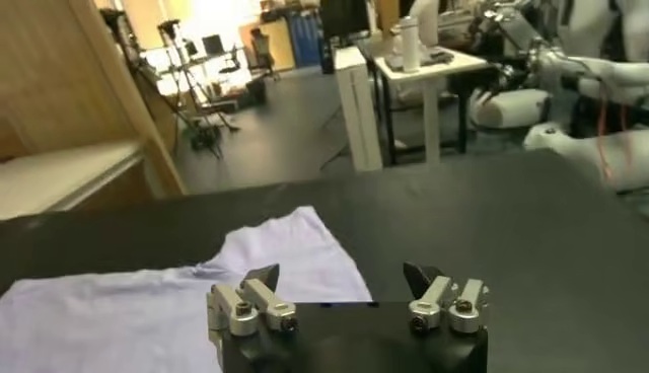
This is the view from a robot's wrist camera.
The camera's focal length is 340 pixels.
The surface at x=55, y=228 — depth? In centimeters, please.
70.2 cm
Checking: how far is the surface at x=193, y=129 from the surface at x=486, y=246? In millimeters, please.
3821 mm
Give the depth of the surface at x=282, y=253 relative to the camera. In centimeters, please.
47.1 cm
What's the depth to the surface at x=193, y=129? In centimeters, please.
374.6 cm
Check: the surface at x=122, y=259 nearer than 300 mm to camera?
No
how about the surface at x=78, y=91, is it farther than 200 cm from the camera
No
